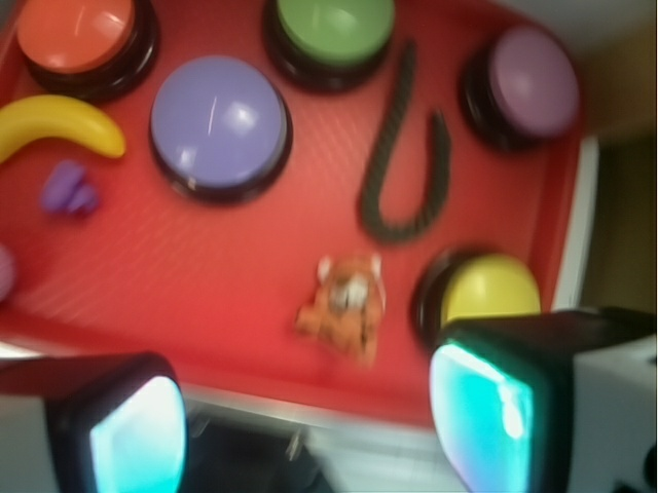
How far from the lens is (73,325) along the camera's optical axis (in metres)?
0.203

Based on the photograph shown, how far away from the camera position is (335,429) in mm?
227

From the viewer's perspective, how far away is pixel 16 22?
0.621 feet

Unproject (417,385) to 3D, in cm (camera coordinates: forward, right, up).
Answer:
(24.0, 7.6, -9.6)

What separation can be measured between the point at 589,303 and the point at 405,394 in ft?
0.573

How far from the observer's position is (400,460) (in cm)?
23.6

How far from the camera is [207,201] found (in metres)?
0.213

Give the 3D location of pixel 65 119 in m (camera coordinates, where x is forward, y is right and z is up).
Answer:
(0.190, -0.147, 0.078)

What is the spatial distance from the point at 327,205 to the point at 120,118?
0.144 m

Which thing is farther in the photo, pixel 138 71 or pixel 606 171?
pixel 606 171

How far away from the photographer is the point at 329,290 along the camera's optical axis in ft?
0.699

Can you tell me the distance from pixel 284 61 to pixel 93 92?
0.121 meters

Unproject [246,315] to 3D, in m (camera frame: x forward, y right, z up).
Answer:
(0.220, -0.043, -0.042)

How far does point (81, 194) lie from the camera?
7.65 inches

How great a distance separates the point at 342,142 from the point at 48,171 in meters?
0.191

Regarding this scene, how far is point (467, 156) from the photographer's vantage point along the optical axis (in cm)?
24.7

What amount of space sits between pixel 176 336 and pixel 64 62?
176 millimetres

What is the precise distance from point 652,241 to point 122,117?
1.259 ft

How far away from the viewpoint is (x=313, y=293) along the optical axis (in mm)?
227
